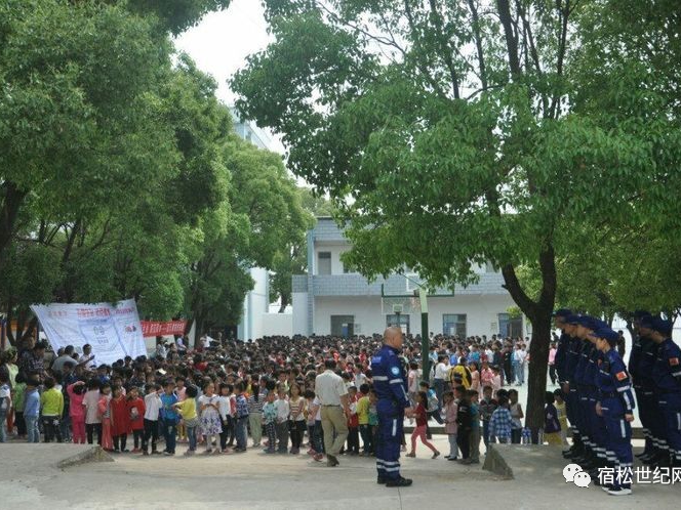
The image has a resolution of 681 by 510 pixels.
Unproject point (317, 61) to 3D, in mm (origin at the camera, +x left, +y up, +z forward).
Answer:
(338, 2825, 12012)

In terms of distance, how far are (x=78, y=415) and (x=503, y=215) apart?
832 cm

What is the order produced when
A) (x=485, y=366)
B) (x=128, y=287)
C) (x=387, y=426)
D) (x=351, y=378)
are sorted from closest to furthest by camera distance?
(x=387, y=426) < (x=351, y=378) < (x=485, y=366) < (x=128, y=287)

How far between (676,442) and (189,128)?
15.1 m

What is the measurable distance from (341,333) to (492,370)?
30.2 metres

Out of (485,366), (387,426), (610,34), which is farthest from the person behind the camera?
(485,366)

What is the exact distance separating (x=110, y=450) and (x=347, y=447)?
4183 millimetres

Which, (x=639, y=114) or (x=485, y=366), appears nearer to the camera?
(x=639, y=114)

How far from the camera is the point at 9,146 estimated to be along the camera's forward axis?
34.9 feet

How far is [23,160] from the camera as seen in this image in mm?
10948

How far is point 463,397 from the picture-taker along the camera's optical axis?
12469mm

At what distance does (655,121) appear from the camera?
939cm

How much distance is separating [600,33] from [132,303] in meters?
16.0

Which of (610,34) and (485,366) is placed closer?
(610,34)

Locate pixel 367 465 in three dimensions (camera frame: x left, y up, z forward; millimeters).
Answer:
(-417, -3239, 12639)

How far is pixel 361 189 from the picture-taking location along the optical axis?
1175 centimetres

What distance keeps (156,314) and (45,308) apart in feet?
22.6

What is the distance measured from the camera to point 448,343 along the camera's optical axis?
28.7 m

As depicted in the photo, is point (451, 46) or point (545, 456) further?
point (451, 46)

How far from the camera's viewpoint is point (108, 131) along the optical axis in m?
12.1

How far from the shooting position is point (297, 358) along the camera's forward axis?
23.1 metres

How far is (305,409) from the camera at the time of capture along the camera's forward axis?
46.8 feet

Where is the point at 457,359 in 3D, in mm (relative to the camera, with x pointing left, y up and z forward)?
(-3295, -2951, 23121)
